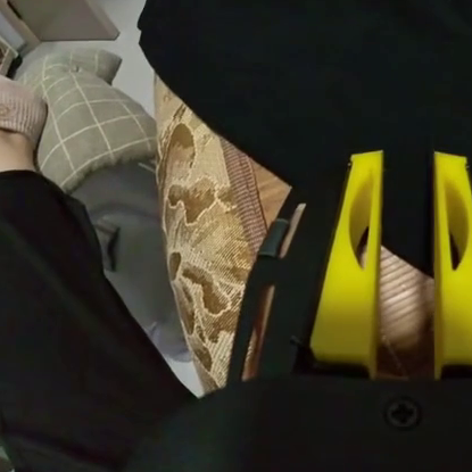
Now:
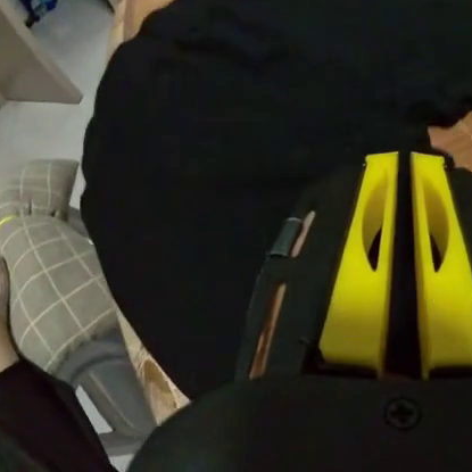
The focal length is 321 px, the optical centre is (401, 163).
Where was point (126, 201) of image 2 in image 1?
[193, 13]
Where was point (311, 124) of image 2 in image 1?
out of view
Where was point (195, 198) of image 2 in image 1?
[256, 1]
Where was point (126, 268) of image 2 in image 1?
[182, 55]
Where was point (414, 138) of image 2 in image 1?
out of view
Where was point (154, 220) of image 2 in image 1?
[217, 18]
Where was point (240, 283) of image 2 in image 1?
[286, 46]
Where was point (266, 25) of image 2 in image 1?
out of view
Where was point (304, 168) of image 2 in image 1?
out of view
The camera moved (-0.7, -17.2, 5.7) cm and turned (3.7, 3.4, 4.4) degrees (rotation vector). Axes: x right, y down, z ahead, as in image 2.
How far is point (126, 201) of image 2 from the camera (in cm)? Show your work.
In image 1: (193, 13)
Lens distortion: too large to triangulate
Estimated depth ≈ 24.1 cm
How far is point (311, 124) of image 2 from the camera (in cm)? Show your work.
In image 1: out of view, so can't triangulate
Estimated depth ≈ 28.3 cm
